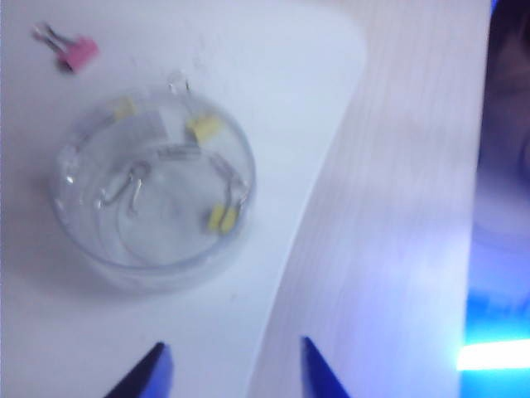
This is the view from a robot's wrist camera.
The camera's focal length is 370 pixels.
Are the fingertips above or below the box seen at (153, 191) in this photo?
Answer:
below
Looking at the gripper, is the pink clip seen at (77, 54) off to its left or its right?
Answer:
left
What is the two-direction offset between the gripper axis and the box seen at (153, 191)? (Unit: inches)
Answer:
left 2.8, down 1.4
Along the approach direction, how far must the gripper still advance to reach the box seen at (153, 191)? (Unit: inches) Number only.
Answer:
6.1
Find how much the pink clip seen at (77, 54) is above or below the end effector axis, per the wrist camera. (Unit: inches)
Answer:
up 1.5
